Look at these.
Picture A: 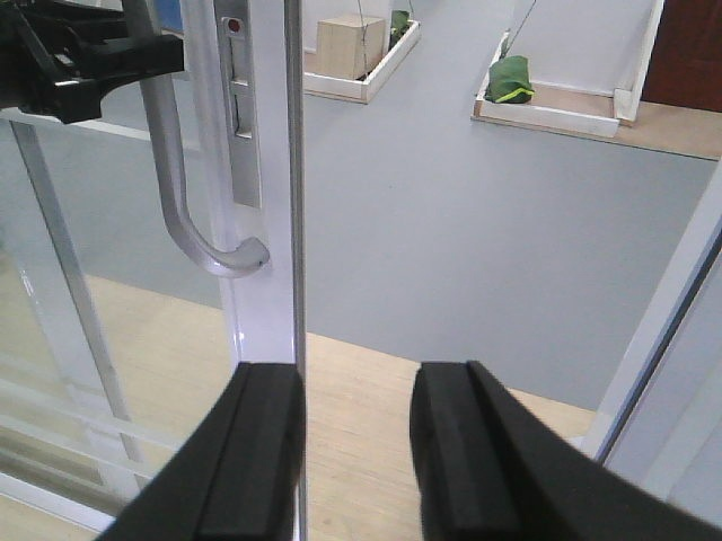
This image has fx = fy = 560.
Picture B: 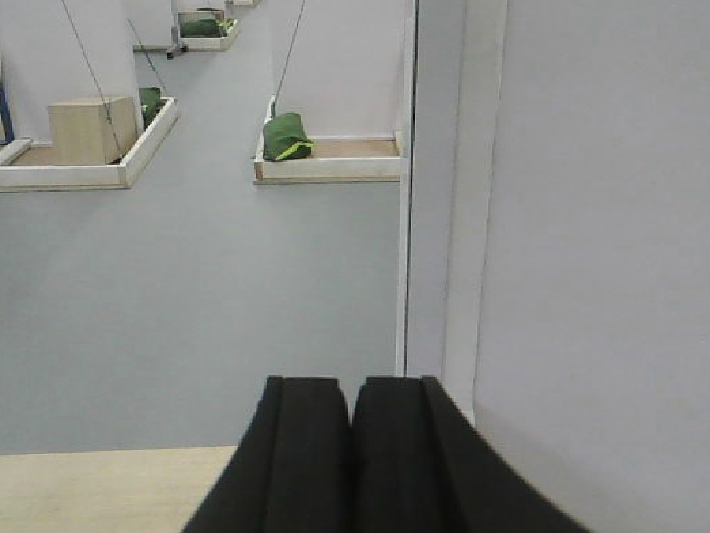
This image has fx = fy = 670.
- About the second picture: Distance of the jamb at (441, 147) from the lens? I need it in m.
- 0.49 m.
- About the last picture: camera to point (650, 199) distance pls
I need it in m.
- 0.53 m.
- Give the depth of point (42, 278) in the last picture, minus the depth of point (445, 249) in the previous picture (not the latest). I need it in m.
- 0.56 m.
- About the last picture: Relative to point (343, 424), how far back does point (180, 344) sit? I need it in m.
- 1.93 m.
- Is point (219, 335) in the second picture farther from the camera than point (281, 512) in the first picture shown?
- Yes.
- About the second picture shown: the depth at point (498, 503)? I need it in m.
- 0.08 m.
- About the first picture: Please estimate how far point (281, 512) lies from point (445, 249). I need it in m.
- 1.81 m.
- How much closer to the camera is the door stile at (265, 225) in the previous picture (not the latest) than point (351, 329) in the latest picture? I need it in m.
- 1.57 m.
